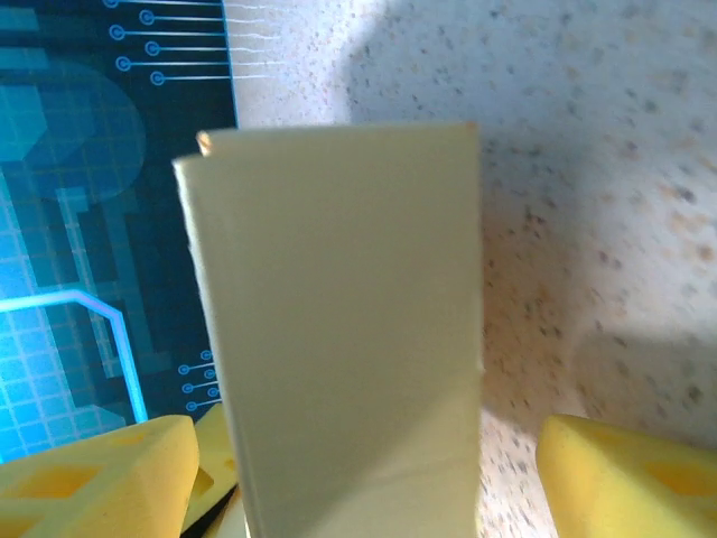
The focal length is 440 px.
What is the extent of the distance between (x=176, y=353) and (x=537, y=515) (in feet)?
2.277

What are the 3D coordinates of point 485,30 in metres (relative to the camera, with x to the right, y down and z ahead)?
(0.032, -0.061, 0.109)

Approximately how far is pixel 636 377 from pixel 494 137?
6.5 centimetres

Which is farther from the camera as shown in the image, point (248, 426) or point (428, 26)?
point (428, 26)

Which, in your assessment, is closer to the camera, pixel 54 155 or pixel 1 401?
pixel 54 155

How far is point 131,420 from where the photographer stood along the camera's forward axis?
720mm

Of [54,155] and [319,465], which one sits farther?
[54,155]

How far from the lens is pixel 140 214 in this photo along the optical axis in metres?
0.638

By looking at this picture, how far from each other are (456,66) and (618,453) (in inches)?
4.05

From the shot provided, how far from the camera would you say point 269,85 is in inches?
14.00

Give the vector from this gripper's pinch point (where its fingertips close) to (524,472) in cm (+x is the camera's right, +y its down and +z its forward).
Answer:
(4.5, 2.2, 3.0)

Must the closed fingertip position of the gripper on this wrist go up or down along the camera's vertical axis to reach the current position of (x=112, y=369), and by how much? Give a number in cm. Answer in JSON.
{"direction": "down", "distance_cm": 11.6}

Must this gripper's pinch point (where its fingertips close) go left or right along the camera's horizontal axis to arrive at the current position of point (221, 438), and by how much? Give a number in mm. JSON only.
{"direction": "left", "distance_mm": 54}

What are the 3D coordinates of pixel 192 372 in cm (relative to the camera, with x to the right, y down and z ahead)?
(-28.3, 16.7, 73.5)

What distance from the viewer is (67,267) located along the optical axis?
2.042ft

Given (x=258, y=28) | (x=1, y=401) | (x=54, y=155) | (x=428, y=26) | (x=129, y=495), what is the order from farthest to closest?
(x=1, y=401), (x=54, y=155), (x=258, y=28), (x=428, y=26), (x=129, y=495)

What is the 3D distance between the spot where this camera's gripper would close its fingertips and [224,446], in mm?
90

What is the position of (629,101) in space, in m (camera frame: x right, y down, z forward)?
(0.048, -0.031, 0.078)

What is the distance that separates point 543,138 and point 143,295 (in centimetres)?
68.8

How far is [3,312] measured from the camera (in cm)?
60.9

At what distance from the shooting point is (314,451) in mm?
82

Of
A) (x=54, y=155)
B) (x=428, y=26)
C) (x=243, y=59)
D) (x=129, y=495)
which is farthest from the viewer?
(x=54, y=155)

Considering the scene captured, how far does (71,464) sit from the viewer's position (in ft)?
0.235

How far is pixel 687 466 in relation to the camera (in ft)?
0.228

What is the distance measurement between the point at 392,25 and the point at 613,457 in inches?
5.73

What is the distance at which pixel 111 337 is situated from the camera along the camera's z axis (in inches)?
26.45

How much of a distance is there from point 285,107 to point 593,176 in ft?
0.879
